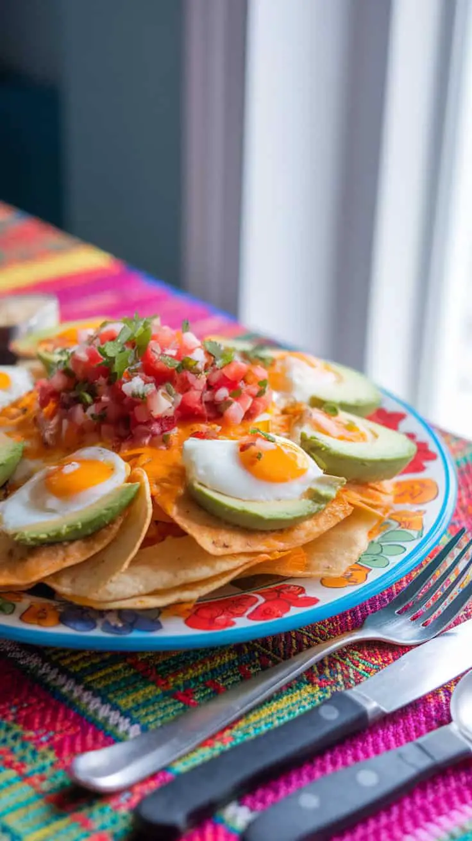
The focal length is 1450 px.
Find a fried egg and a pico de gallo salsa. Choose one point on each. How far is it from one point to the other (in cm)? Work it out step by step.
Fried egg: at (250, 468), depth: about 60.6 cm
Pico de gallo salsa: at (145, 384), depth: about 64.8 cm
Gap across the image: about 5.8 cm
Depth gap = 64.8 - 60.6 = 4.2 cm
Total distance = sqrt(gap across the image^2 + depth gap^2) = sqrt(5.8^2 + 4.2^2) = 7.2 cm
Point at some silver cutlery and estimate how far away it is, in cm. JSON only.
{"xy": [271, 681], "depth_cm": 56.3}
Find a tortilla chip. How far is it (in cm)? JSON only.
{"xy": [158, 571], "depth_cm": 58.6}
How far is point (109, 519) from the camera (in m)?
0.589
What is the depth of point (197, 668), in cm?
58.9
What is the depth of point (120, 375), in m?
0.652
